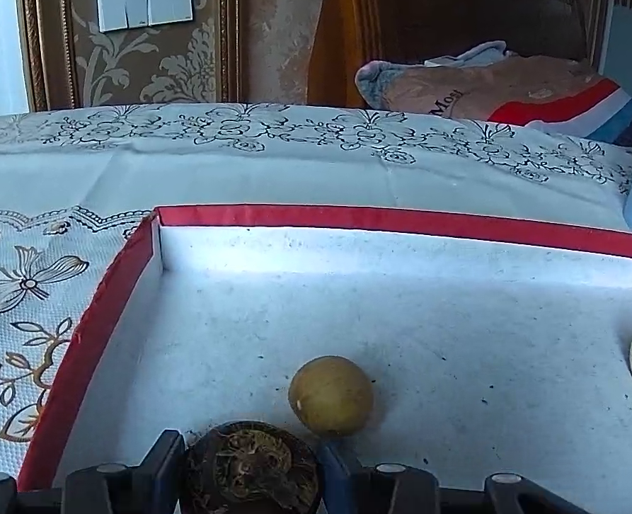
<question>Can you tell me whether point (199, 370) or point (497, 209) is closer to the camera?</question>
<answer>That would be point (199, 370).</answer>
<question>what is distance of point (540, 27) to the camera</question>
<answer>Roughly 1773 mm from the viewpoint.</answer>
<question>Along the viewing direction, how far away is point (313, 506)?</question>
<answer>I'd say 123 mm.</answer>
